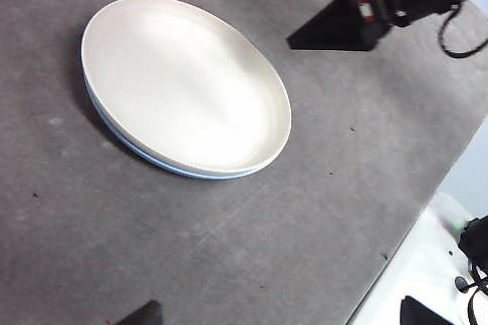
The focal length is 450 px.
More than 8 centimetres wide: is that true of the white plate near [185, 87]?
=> Yes.
